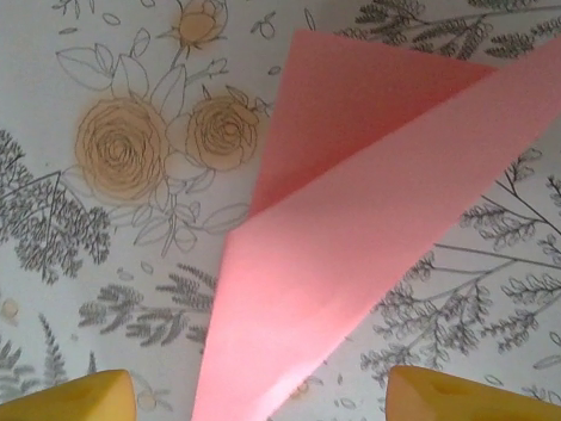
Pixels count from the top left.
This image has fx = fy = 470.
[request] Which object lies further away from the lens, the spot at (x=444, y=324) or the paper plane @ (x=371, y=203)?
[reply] spot at (x=444, y=324)
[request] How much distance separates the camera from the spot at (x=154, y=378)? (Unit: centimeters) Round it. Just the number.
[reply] 19
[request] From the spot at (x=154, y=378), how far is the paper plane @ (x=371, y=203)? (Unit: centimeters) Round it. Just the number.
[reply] 12
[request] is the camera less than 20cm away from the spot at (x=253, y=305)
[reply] Yes
